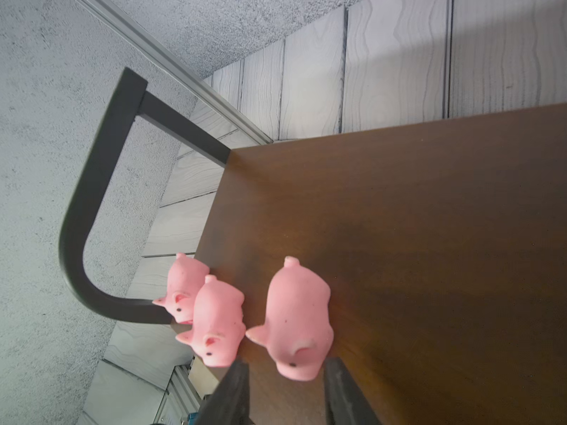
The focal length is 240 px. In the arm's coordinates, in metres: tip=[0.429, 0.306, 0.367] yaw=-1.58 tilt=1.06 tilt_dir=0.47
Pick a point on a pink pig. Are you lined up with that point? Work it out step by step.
Pink pig: pixel (295, 334)
Going straight down, the gripper lands at: (304, 360)
Offset right in the picture: about -0.003 m
Offset up in the picture: about 0.009 m
Picture right, in the arm's axes = (cos(yaw), sin(yaw)) = (cos(-1.58), sin(-1.58)) = (-0.009, -1.000)
Picture up, in the arm's axes = (-sin(yaw), cos(yaw)) = (1.000, -0.009)
Move = offset right * picture right + offset up * picture up = -0.003 * (-0.009, -1.000) + 0.009 * (1.000, -0.009) = (0.009, 0.003) m
Goal = tip + move = (0.429, 0.306) + (0.009, 0.003) = (0.438, 0.309) m
Length of the move = sqrt(0.009^2 + 0.003^2) = 0.009 m
Lined up (within 0.02 m)? 0.009 < 0.02, so yes
